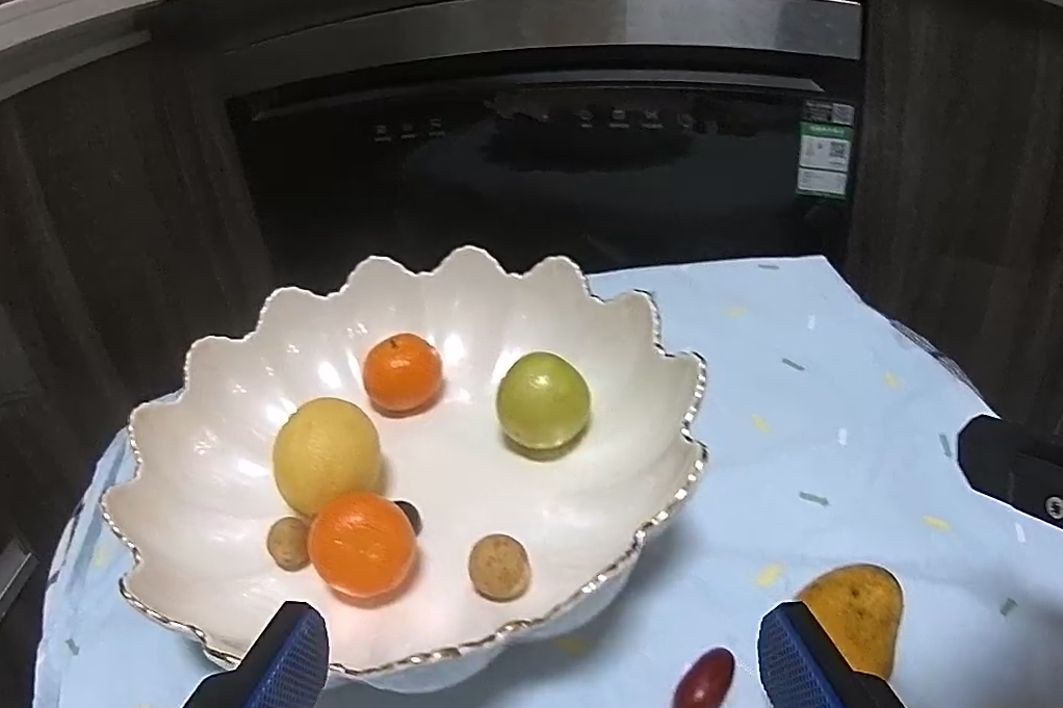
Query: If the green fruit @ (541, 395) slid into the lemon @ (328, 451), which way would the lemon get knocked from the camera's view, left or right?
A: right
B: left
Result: B
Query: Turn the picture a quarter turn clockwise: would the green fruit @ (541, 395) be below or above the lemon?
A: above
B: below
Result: B
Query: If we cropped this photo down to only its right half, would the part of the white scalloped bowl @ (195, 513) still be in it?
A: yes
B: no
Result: B
